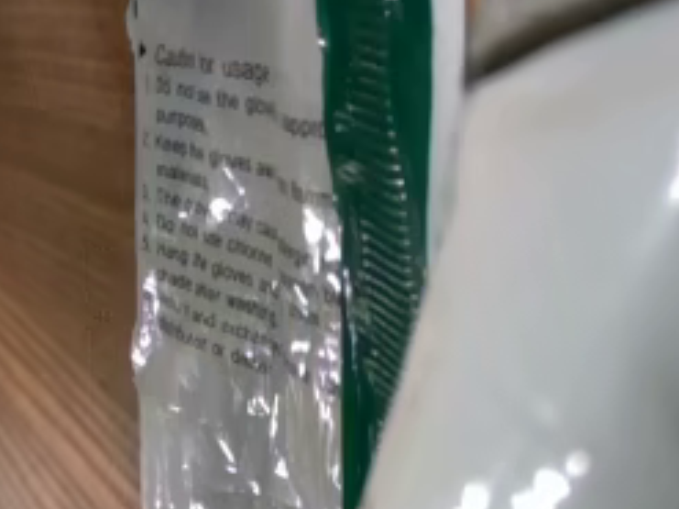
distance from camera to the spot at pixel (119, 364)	18 centimetres.
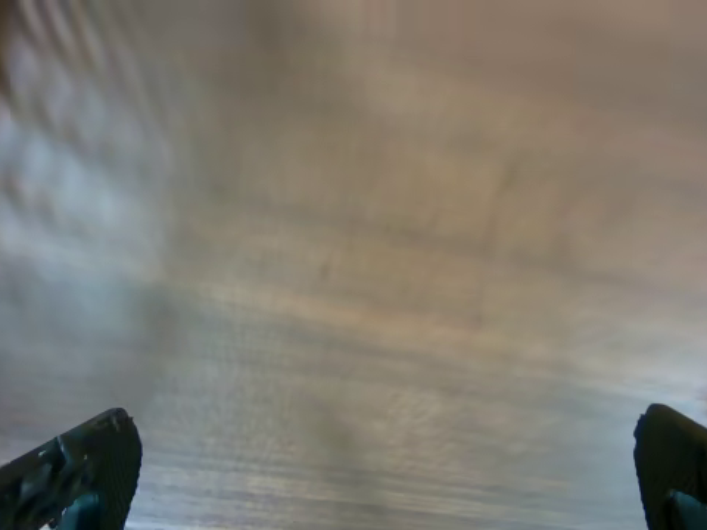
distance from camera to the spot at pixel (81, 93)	23 centimetres.
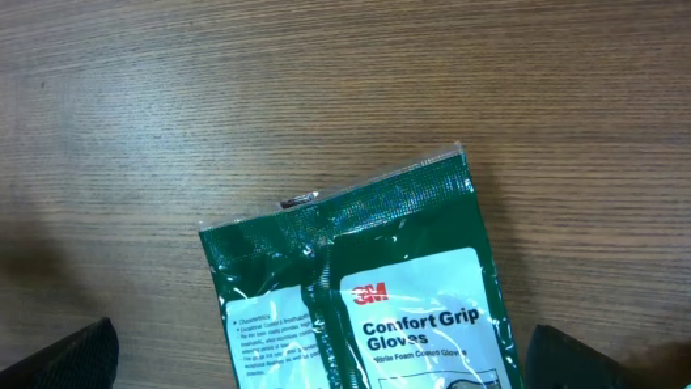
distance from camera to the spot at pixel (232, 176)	23 centimetres.
